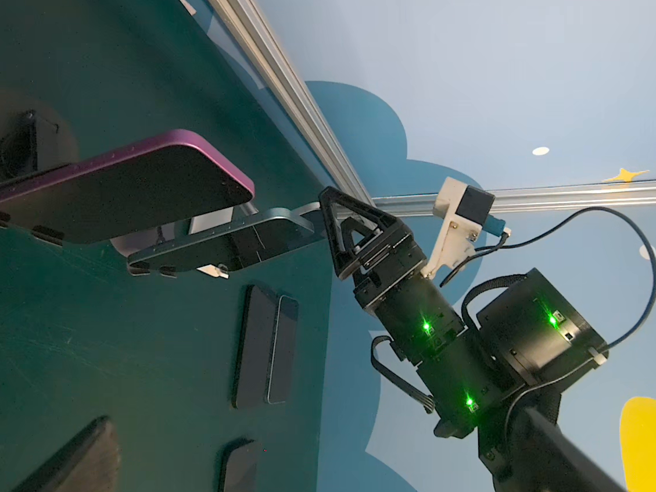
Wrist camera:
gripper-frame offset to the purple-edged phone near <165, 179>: Left 8 centimetres / up 1 centimetre / forward 13 centimetres
